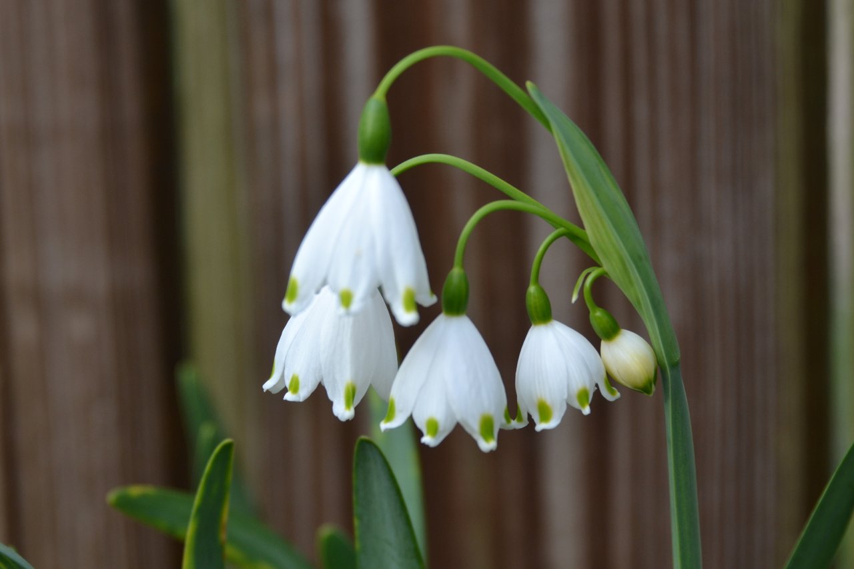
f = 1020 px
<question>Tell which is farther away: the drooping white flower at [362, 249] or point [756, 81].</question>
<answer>point [756, 81]</answer>
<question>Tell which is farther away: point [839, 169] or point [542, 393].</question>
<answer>point [839, 169]</answer>
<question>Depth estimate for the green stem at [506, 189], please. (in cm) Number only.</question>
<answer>12.1</answer>
